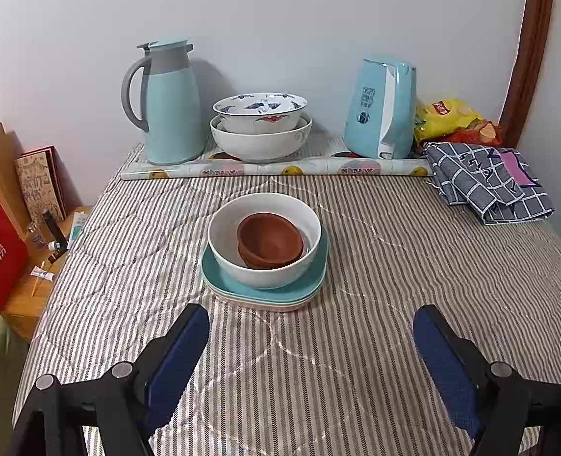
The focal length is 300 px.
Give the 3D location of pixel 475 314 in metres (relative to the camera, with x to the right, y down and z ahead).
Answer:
(0.240, 0.109, 0.309)

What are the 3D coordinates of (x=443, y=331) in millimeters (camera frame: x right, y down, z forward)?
(55, 36, 88)

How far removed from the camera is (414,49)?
21.73 inches

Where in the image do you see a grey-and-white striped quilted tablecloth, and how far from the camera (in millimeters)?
(366,279), 362 millimeters

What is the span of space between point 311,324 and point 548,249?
1.530 ft

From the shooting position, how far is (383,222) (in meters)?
0.443

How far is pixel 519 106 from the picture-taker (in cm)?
58.2

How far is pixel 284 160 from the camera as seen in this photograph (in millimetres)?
552

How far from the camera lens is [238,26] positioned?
0.521 meters

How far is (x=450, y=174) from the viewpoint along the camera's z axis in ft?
1.522

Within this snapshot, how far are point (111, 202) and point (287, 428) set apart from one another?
457 mm

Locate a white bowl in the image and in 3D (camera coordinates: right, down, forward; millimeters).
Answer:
(263, 267), at (-18, 40, 303)

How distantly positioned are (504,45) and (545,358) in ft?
2.440

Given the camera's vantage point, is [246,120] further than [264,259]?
Yes

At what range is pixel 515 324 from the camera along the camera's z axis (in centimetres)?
28.9

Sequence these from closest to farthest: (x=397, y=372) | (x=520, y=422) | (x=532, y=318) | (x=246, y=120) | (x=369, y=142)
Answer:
1. (x=520, y=422)
2. (x=397, y=372)
3. (x=532, y=318)
4. (x=246, y=120)
5. (x=369, y=142)

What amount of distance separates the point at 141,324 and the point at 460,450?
36.6 cm

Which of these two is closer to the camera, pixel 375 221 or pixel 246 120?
pixel 375 221

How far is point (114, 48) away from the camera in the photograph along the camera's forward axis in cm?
51.6
